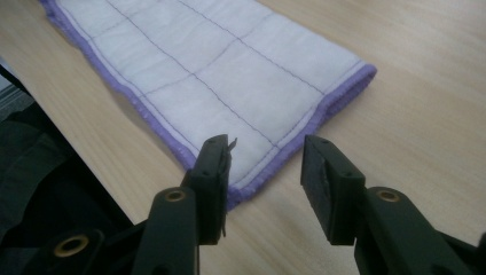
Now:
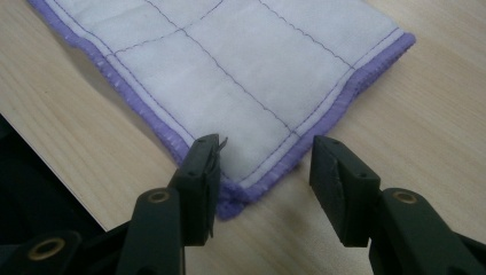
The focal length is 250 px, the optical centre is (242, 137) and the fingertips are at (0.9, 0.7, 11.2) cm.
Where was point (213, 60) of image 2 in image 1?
[215, 95]
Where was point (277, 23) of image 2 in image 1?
[265, 64]
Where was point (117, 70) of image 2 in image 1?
[146, 106]
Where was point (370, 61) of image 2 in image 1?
[337, 88]
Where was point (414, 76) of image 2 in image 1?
[383, 98]
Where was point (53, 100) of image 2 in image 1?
[102, 129]
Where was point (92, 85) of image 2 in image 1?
[128, 118]
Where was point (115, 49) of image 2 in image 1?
[145, 92]
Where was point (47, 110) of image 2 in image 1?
[97, 137]
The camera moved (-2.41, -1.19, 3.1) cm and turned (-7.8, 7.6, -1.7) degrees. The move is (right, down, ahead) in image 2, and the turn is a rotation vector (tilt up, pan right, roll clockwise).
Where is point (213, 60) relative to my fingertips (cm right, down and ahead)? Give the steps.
Same point in image 1: (215, 95)
Lens distortion: small
With the camera's turn undone = (215, 95) rotated by (7.8, -7.6, 1.7) degrees = (181, 56)
Shift in x = 181 - 213 = -32 px
Pixels from centre = 181 - 242 = -61 px
Depth = (focal length · move right - pixels from centre · move ahead) / shift = (250 · (-2.41) - (-61) · 3.1) / (-32) = (-602.5 - (-189.1)) / (-32) = -413.4 / (-32) = 12.9 cm
Right of the camera = (x - centre x) · depth / focal length = (213 - 242) · 12.9 / 250 = -1.5 cm
Down from the camera = (y - centre y) · depth / focal length = (60 - 137) · 12.9 / 250 = -4.0 cm
Offset = (right, down, depth) - fingertips = (-1.5, -4.0, 12.9) - (0.9, 0.7, 11.2) = (-2.4, -4.7, 1.7) cm
Between the fingers? no
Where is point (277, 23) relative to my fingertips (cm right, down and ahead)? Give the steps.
Same point in image 1: (265, 64)
Lens distortion: small
With the camera's turn undone = (265, 64) rotated by (7.8, -7.6, 1.7) degrees = (235, 26)
Shift in x = 235 - 277 = -42 px
Pixels from centre = 235 - 242 = -7 px
Depth = (focal length · move right - pixels from centre · move ahead) / shift = (250 · (-2.41) - (-7) · 3.1) / (-42) = (-602.5 - (-21.7)) / (-42) = -580.8 / (-42) = 13.8 cm
Right of the camera = (x - centre x) · depth / focal length = (277 - 242) · 13.8 / 250 = 1.9 cm
Down from the camera = (y - centre y) · depth / focal length = (23 - 137) · 13.8 / 250 = -6.3 cm
Offset = (right, down, depth) - fingertips = (1.9, -6.3, 13.8) - (0.9, 0.7, 11.2) = (1.0, -7.0, 2.6) cm
Between the fingers? no
